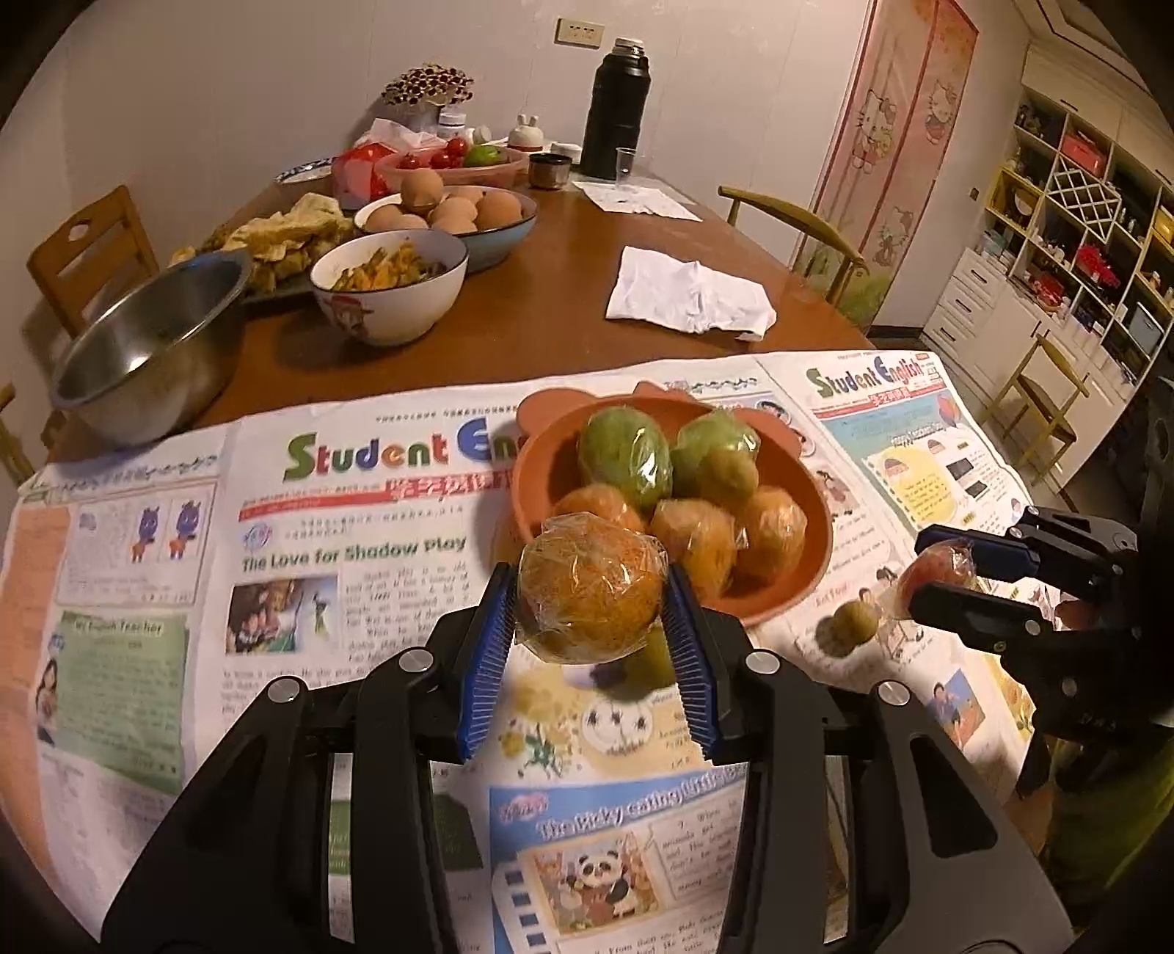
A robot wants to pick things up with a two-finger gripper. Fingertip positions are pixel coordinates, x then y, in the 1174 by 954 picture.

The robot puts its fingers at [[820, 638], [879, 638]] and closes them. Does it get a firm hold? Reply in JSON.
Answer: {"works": true}

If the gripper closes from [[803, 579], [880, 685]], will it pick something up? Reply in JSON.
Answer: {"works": false, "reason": "blocked"}

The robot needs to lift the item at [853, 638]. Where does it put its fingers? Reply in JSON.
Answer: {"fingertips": [[845, 671], [852, 592]]}

